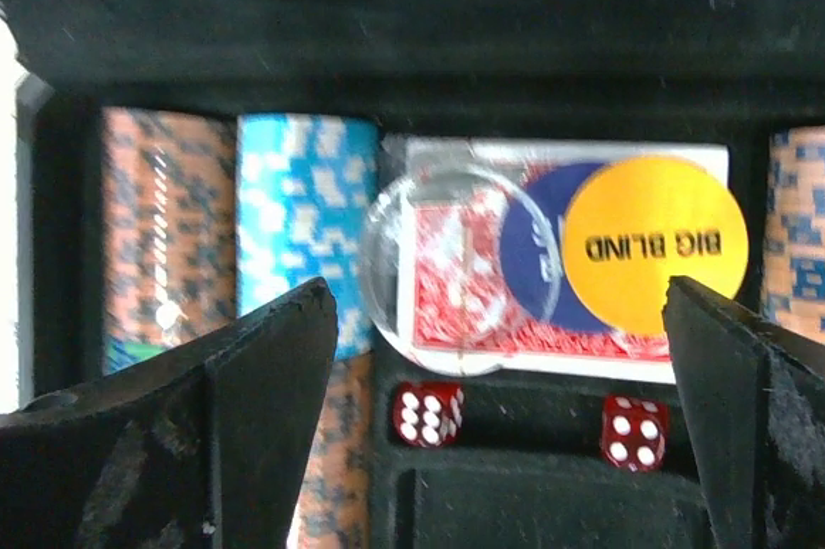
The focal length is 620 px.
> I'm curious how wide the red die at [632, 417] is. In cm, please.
~1.7 cm
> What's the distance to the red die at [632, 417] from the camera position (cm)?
~17.5 cm
